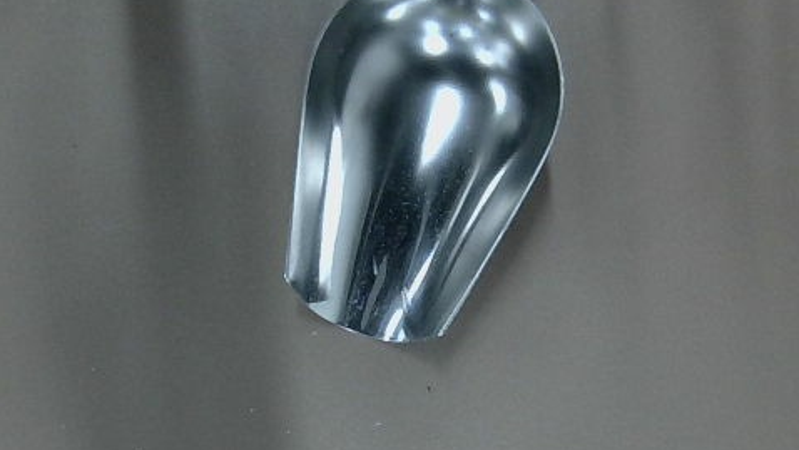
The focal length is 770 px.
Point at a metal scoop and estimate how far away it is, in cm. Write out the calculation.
Position in the image: (430, 112)
Edge pixels: (305, 105), (547, 153)
Span in pixels = √((547 - 305)² + (153 - 105)²) = 247 px
True span ≈ 9.5 cm
Depth = focal length × true span / span in pixels = 770 × 9.5 / 247 = 29.6 cm
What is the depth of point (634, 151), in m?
0.327
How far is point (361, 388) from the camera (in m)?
0.335
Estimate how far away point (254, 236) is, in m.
0.334
